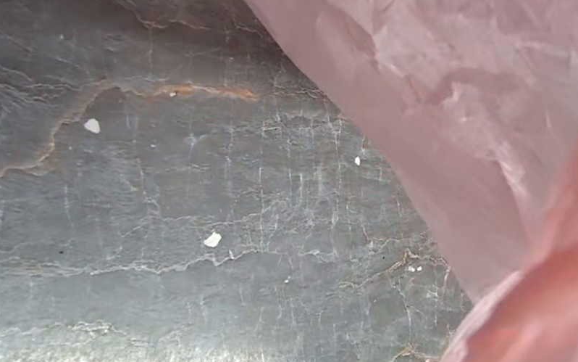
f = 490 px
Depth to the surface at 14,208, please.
Around 23.5 cm.
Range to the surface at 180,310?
Around 27.5 cm.
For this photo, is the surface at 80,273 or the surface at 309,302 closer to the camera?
The surface at 80,273.
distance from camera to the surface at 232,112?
Around 27.4 cm.
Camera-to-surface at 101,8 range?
Around 23.9 cm.
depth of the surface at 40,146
Around 23.5 cm.
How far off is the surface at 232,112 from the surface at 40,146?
Around 8.8 cm.
